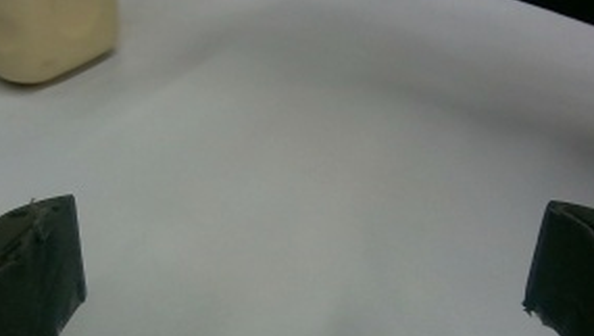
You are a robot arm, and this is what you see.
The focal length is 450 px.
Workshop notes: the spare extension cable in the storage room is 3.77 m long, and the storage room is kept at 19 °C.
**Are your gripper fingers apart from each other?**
Yes, they are.

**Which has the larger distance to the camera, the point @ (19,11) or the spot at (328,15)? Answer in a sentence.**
The farther one is the spot at (328,15).

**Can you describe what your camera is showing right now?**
I see a mostly empty, pale grey-white surface with soft shadows across it. Part of a cream or yellowish object with a rounded corner shows at the top left, and a bit of something black is at the top right. My two dark gripper fingers are at the lower left and lower right edges.

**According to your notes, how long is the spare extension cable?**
The spare extension cable is 3.77 m long.

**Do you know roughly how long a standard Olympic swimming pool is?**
50 metres

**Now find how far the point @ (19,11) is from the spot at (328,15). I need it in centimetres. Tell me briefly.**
About 23.9 cm.

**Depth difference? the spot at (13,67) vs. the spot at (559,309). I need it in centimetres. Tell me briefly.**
Something like 15.0 cm.

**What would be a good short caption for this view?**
Open gripper over a pale surface

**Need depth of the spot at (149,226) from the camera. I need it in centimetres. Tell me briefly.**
About 19.0 cm.

